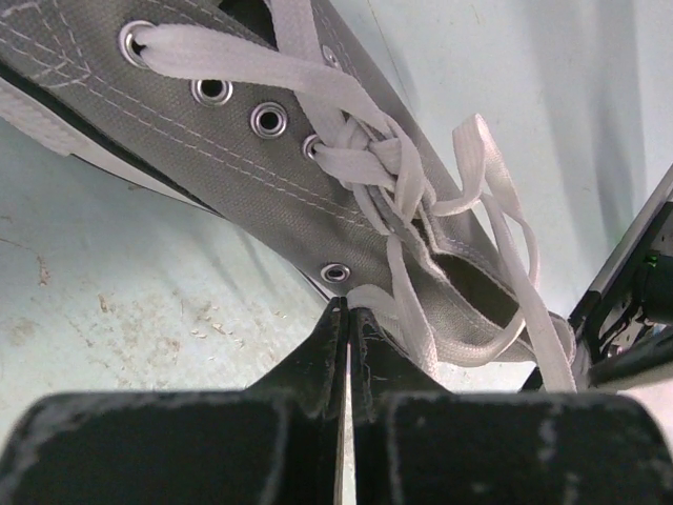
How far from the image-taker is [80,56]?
0.308 feet

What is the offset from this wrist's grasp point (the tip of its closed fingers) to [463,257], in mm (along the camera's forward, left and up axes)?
(6, -40, 16)

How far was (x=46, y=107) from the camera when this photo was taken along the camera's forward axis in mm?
104

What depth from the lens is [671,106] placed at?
42.4cm

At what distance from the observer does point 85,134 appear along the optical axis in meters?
0.110

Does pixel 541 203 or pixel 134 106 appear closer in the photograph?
pixel 134 106

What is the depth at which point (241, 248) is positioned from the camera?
0.545 feet

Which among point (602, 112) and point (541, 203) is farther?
point (602, 112)

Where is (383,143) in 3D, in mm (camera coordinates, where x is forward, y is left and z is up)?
(113, -12, 27)

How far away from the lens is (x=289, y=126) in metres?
0.118

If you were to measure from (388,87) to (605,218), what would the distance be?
29.9 cm

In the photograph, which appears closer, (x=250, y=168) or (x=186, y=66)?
(x=186, y=66)

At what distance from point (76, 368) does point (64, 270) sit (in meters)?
0.030

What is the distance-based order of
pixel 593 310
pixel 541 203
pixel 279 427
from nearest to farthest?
pixel 279 427 → pixel 541 203 → pixel 593 310

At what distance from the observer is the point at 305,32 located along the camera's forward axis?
0.340 ft

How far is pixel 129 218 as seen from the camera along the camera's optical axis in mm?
142

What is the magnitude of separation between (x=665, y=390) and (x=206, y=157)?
623 mm

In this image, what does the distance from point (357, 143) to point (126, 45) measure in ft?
0.178

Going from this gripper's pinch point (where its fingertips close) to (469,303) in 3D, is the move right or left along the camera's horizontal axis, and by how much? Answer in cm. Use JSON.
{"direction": "right", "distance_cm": 4.3}

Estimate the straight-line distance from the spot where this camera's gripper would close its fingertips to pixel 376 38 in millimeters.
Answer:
118

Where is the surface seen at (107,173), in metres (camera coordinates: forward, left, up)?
(0.135, 0.067, 0.023)

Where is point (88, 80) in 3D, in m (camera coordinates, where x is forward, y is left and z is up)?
(0.097, 0.052, 0.036)

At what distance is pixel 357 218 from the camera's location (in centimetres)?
13.4

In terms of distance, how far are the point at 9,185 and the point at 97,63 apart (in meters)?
0.051

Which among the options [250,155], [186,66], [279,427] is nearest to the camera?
[279,427]

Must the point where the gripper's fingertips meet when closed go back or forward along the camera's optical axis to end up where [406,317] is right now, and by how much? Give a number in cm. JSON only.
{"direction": "back", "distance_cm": 2.1}

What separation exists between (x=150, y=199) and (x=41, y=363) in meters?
0.057
